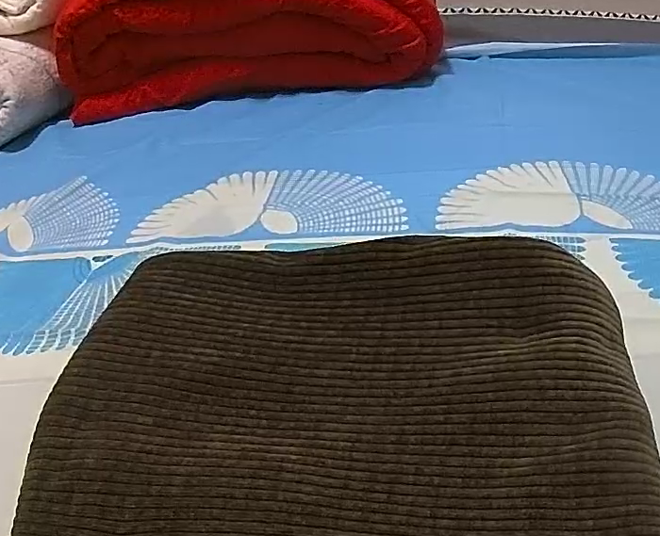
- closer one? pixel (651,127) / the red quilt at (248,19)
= pixel (651,127)
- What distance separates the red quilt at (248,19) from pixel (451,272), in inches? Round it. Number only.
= 27
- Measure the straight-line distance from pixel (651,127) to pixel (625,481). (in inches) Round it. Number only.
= 25
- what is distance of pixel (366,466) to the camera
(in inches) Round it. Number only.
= 13
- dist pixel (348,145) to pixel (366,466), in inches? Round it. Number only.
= 22
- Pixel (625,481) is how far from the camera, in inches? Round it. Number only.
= 12
